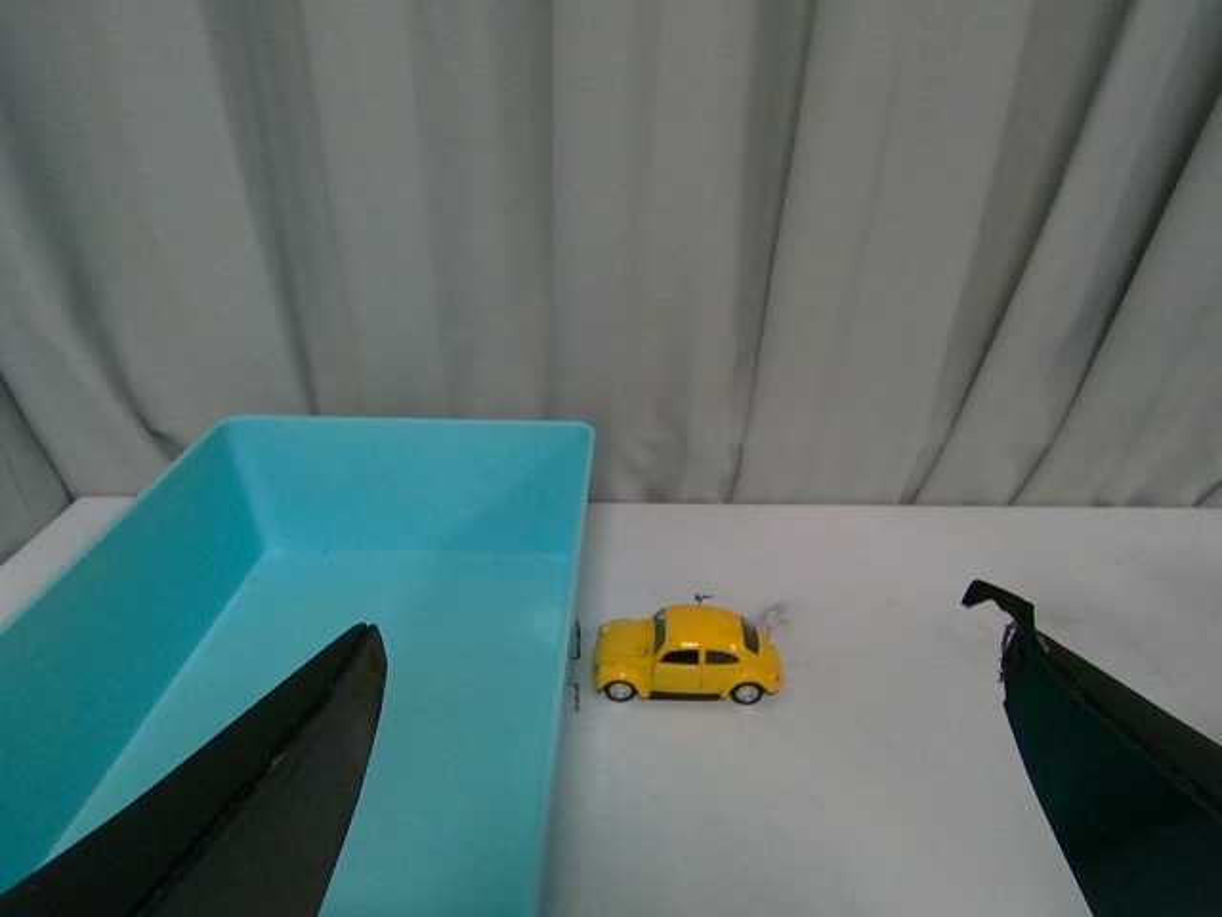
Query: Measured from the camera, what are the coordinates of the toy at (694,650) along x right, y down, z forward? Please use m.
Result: 0.045, 0.097, 0.408
